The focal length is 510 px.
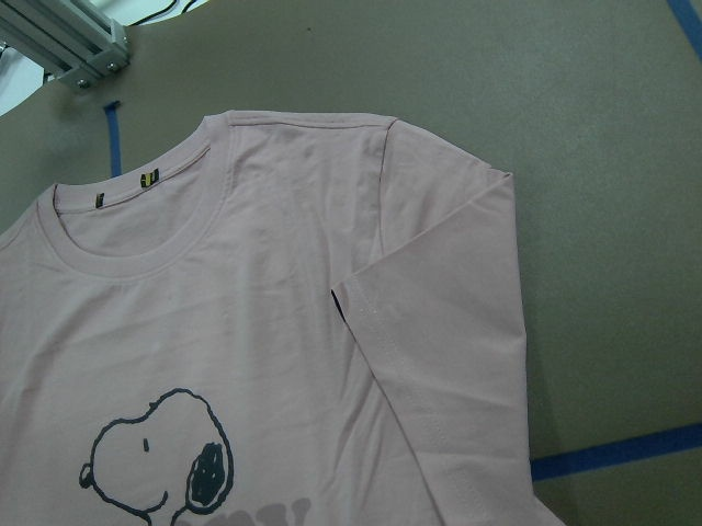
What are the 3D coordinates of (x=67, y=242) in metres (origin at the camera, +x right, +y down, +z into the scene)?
(-0.231, -0.015, 0.410)

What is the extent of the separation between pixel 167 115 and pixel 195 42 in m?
0.07

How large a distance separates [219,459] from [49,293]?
0.677 ft

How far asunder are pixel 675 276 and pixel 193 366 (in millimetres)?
286

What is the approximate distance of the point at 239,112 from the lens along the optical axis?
381 mm

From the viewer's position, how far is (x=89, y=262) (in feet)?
1.30

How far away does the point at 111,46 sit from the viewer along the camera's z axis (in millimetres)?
414

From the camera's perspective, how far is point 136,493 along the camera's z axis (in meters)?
0.33

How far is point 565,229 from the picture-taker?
27.7 cm

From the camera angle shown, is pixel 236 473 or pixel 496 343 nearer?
pixel 496 343

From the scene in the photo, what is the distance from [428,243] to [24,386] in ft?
1.07

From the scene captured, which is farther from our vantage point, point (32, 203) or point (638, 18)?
point (32, 203)

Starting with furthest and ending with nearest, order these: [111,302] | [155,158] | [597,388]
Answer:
[155,158], [111,302], [597,388]

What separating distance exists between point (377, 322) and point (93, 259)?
24.1 centimetres

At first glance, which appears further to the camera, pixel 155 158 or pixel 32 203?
pixel 32 203

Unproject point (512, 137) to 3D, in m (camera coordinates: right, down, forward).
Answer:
(0.095, -0.074, 0.302)

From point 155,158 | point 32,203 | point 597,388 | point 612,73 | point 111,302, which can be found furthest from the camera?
point 32,203

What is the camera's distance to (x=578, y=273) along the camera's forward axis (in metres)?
0.27

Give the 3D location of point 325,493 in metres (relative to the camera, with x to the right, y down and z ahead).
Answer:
(-0.015, 0.130, 0.284)

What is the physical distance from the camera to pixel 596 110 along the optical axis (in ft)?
0.95

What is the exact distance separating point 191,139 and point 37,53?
0.476ft

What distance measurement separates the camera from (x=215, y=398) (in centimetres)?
32.5

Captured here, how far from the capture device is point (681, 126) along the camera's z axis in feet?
0.88
